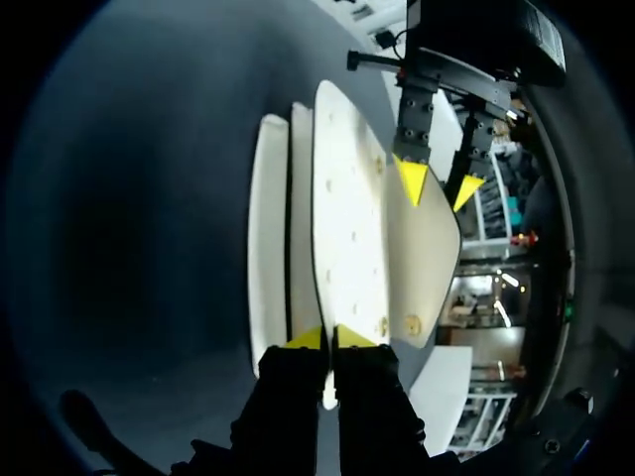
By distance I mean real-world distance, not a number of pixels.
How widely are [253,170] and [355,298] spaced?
0.369 feet

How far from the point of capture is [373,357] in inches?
2.97

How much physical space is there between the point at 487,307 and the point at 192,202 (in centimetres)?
418.9

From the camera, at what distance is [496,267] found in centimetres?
198.6

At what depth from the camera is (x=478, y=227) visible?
2027 millimetres

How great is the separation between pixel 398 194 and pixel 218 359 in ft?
0.657

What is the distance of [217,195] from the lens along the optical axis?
0.358 ft

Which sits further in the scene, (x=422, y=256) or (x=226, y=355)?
(x=422, y=256)

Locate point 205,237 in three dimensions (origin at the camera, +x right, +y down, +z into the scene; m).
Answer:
(-0.068, -0.005, 0.103)

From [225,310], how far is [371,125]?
33.1 cm

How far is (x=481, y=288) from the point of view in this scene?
299.3cm

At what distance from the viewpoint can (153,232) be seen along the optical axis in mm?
78

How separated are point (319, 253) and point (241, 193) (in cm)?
6.4

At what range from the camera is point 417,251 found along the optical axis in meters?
0.177

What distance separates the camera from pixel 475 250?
2016 mm

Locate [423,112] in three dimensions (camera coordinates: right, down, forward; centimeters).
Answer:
(6.2, -8.7, 10.7)

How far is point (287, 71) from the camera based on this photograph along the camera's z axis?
156mm

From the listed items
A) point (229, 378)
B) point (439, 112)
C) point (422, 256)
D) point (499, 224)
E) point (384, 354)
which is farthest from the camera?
point (499, 224)

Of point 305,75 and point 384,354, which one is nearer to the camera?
point 384,354

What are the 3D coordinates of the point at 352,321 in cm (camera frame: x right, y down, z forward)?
(1.7, 5.1, 13.4)

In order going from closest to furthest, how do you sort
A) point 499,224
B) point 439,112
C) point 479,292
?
point 439,112
point 499,224
point 479,292

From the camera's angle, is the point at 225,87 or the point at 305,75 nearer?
the point at 225,87

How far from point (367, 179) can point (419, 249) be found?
7.6 centimetres
